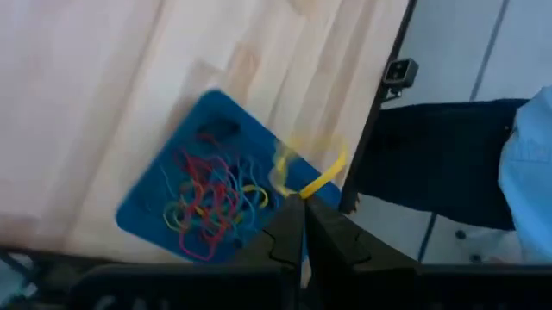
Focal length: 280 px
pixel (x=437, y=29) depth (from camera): 1835 mm
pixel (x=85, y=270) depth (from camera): 318 mm
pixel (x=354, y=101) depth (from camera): 498 mm
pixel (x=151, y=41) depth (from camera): 339 mm
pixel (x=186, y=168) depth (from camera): 371 mm
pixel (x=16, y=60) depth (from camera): 284 mm
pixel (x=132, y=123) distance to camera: 341 mm
